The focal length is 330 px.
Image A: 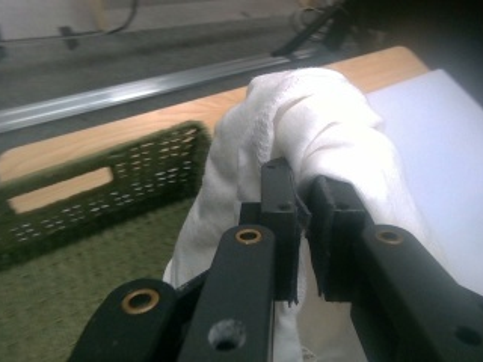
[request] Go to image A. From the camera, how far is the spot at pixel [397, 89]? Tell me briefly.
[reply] About 60.1 centimeters from the camera.
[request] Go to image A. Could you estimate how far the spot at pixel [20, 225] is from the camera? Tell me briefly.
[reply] 30.8 centimeters, roughly.
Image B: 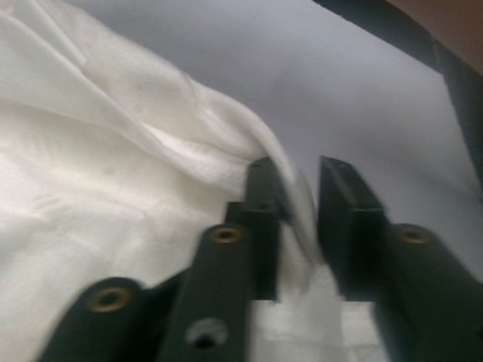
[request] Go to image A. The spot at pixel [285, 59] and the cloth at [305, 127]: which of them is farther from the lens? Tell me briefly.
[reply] the spot at pixel [285, 59]
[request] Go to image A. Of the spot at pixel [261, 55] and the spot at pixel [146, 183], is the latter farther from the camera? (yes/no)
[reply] no
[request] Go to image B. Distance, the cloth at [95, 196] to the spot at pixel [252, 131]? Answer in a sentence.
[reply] I'd say 4.8 centimeters.
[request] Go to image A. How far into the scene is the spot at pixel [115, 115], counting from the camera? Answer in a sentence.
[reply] The depth is 132.2 centimeters.
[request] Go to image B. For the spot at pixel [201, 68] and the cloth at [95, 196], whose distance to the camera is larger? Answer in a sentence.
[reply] The spot at pixel [201, 68] is the more distant one.
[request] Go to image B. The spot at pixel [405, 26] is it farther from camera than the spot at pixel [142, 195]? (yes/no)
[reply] yes
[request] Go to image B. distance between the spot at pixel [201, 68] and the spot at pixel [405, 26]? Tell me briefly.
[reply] Best guess: 19.5 centimeters.
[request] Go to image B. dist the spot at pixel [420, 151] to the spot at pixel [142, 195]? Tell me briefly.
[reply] Looks like 16.8 centimeters.
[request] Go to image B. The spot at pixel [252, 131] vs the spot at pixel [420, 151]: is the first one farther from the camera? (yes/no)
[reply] no
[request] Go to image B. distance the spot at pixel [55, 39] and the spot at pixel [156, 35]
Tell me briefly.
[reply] Roughly 8.2 centimeters in a straight line.
